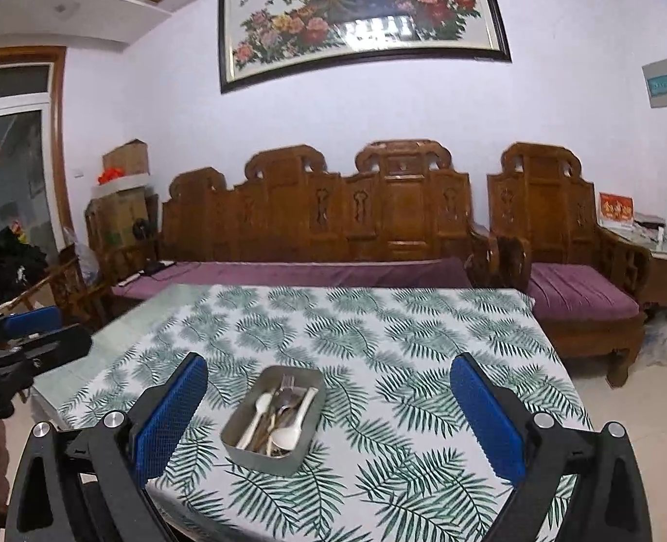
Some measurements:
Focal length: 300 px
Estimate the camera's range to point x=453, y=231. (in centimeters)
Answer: 147.4 cm.
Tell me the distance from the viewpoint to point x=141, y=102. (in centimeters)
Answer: 185.1 cm.
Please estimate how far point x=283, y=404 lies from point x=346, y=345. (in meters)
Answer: 0.237 m.
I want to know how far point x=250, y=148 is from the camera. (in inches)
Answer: 69.2 in.
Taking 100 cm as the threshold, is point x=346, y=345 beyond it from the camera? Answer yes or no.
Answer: No.
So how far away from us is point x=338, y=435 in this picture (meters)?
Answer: 0.438 m.
